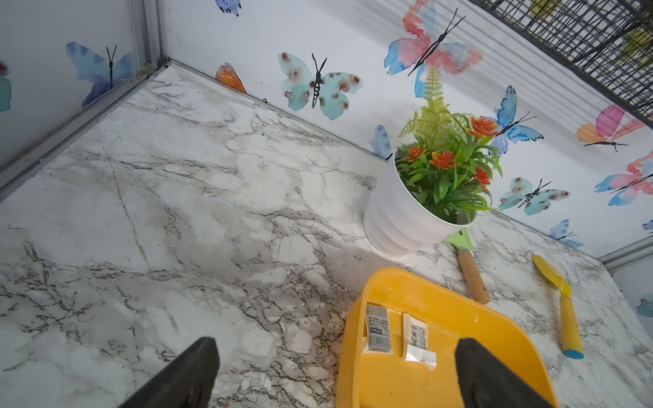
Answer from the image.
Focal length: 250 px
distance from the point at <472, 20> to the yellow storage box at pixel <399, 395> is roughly 489 millimetres
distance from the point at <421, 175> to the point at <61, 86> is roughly 460 millimetres
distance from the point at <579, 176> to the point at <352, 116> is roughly 514 millimetres
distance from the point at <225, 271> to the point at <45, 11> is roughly 328 millimetres
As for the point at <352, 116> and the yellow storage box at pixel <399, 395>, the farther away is the point at <352, 116>.
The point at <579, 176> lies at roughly 527 millimetres from the camera.
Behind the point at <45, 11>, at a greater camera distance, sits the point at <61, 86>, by 43 millimetres.
